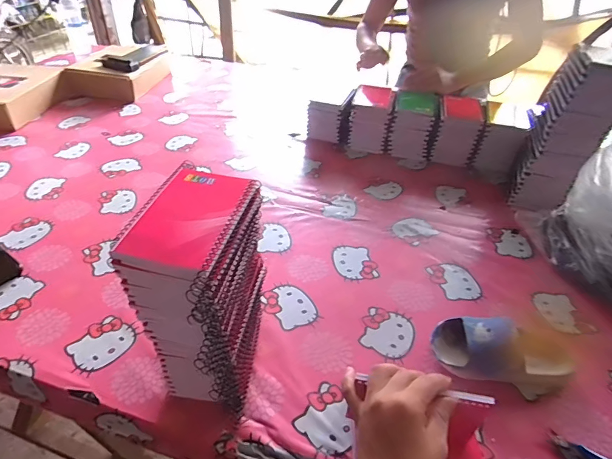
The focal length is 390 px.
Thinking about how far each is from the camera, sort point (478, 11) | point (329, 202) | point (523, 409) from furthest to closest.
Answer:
point (478, 11), point (329, 202), point (523, 409)

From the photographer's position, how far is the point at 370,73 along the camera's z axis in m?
1.943

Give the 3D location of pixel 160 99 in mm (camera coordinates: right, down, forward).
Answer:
(-438, -390, 1133)

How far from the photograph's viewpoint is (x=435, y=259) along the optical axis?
2.255 feet

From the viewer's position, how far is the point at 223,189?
14.48 inches

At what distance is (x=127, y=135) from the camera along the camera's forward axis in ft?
3.151

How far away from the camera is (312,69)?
2058 millimetres

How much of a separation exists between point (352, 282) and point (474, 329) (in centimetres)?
18.9

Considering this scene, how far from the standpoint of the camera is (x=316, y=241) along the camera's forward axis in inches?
27.58

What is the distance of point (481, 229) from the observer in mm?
757

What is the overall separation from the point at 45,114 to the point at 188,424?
3.198 ft

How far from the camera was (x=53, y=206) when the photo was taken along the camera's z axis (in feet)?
2.366

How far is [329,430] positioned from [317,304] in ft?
0.610

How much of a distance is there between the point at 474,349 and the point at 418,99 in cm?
62.5

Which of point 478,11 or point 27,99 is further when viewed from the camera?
point 478,11

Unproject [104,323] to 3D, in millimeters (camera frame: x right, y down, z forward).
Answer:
(-288, 133, 532)

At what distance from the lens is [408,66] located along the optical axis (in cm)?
133.9

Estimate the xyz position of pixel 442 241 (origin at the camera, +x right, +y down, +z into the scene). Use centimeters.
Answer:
(25.0, 2.2, 73.0)

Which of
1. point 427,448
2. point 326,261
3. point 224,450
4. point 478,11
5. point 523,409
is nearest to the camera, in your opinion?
point 427,448

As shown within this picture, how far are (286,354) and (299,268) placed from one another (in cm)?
16.4

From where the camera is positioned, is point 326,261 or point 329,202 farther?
point 329,202

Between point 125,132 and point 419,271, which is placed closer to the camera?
point 419,271

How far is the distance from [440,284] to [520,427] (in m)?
0.228
